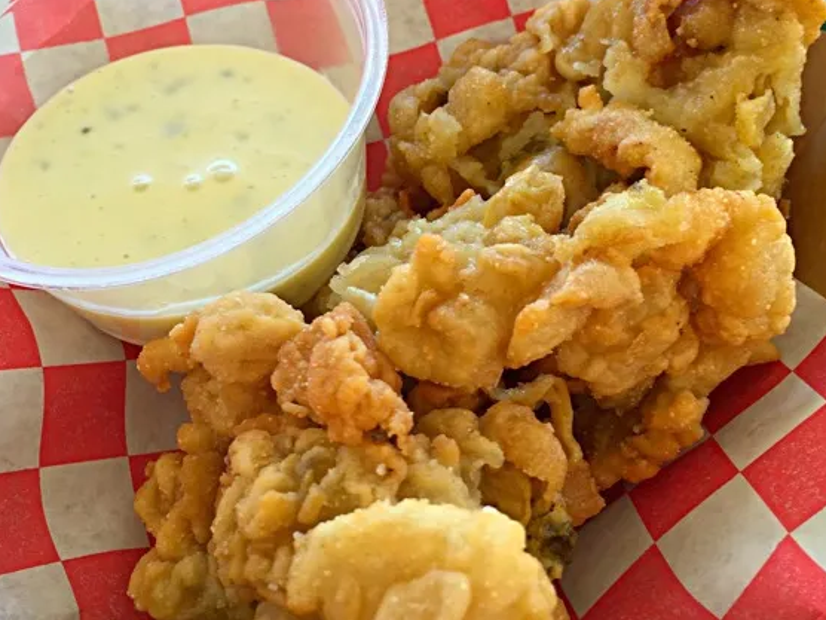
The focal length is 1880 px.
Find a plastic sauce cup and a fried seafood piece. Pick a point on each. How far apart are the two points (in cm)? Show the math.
Plastic sauce cup: pixel (119, 18), depth ≈ 29.8 cm
Fried seafood piece: pixel (329, 489), depth ≈ 21.4 cm
Offset across the image ≈ 7.0 cm
Depth offset = 29.8 − 21.4 = 8.4 cm
Straight-line distance = √(offset across the image² + depth offset²) = √(7.0² + 8.4²) = 10.9 cm
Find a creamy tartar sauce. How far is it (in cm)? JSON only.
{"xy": [164, 155], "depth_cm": 27.5}
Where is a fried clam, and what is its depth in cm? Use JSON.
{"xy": [416, 619], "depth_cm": 20.2}
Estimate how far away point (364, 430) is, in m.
0.217
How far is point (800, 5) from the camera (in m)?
0.241
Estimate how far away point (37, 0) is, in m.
0.292
